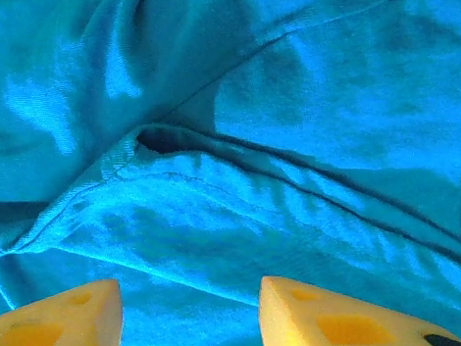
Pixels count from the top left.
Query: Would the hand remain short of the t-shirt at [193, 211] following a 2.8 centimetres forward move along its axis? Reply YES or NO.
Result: YES
